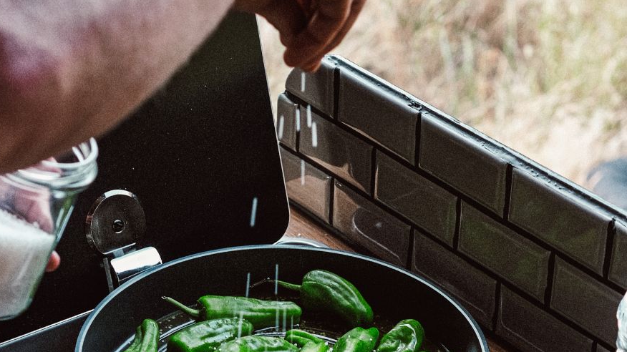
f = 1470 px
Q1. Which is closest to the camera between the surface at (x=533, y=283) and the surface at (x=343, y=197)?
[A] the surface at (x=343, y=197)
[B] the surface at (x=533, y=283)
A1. B

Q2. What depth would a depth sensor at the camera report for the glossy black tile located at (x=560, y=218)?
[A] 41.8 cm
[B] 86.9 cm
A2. B

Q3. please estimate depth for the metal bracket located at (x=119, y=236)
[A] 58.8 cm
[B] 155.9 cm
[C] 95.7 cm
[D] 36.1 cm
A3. C

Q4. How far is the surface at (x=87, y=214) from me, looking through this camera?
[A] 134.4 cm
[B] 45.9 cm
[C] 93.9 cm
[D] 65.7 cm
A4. C

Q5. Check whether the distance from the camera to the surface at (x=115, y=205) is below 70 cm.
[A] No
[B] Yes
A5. A

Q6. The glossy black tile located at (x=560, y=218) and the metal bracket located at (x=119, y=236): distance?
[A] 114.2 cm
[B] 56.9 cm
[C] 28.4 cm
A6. C

